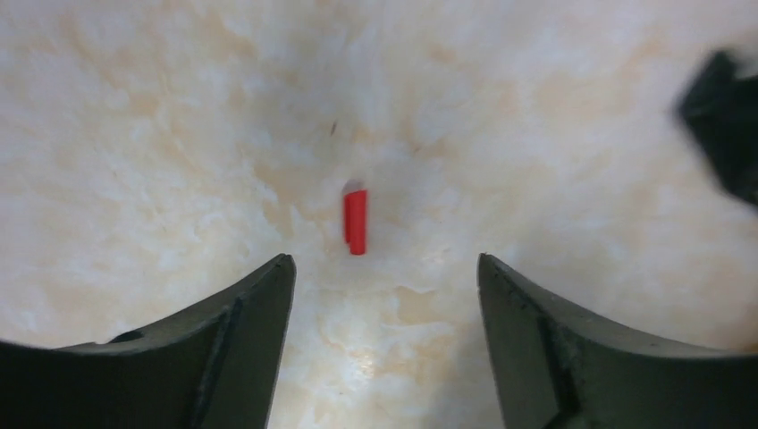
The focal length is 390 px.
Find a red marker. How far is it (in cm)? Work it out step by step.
Position in the image: (356, 196)
Edges: (355, 181), (355, 254)
Size in the image = 254 − 181 = 73 px
Real size ≈ 4.7 cm
Depth = focal length × real size ÷ size in the image = 390 × 4.7 ÷ 73 = 25.1 cm
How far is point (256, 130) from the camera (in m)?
0.23
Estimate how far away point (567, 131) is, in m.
0.27
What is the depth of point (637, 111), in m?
0.28
